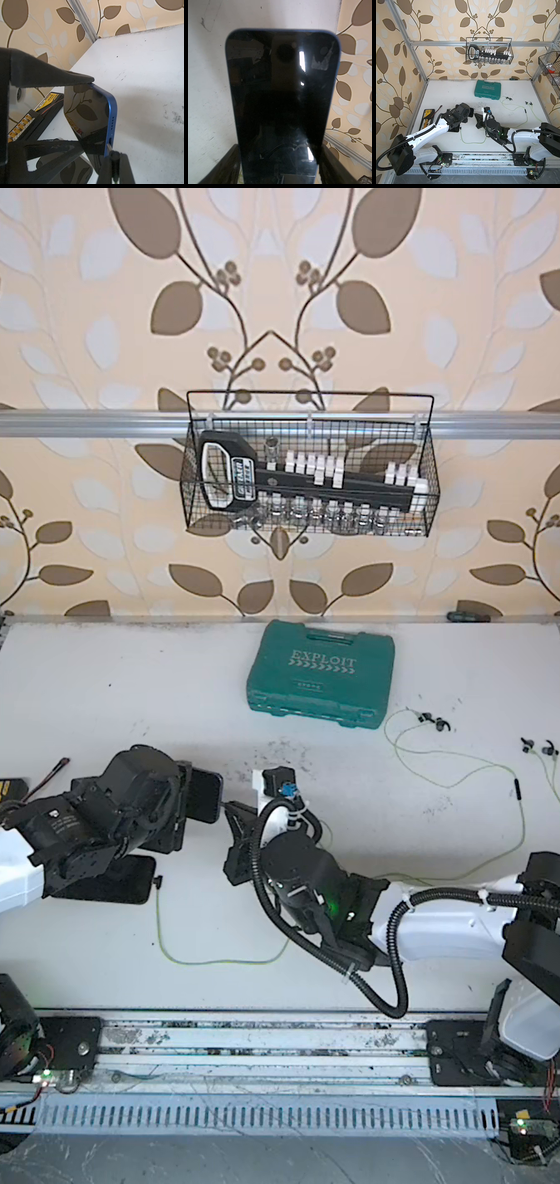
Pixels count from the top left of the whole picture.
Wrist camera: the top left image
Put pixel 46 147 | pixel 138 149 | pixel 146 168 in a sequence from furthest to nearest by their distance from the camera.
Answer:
pixel 138 149 → pixel 146 168 → pixel 46 147

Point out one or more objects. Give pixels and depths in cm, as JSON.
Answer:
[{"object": "small black earphone plug", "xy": [114, 154], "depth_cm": 9.2}]

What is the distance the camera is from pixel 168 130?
235 millimetres

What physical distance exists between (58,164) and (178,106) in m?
0.237

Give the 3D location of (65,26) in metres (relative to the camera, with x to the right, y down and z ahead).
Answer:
(-0.121, -0.298, 0.672)

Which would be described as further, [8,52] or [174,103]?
[174,103]

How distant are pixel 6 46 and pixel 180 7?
24.84 inches

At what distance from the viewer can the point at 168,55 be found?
0.363 metres

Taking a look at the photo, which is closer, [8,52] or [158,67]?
[8,52]

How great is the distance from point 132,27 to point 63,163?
1.866 ft

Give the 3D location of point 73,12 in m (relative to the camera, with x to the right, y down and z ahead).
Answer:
(-0.088, -0.375, 0.688)

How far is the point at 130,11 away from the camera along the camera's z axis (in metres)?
0.520

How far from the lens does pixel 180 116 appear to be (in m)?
0.237

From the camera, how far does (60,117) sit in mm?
439

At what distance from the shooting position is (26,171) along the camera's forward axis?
0.457 feet

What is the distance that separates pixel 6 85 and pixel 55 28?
61.4 centimetres

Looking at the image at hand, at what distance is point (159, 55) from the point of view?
0.383 m

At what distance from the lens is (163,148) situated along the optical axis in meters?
0.220
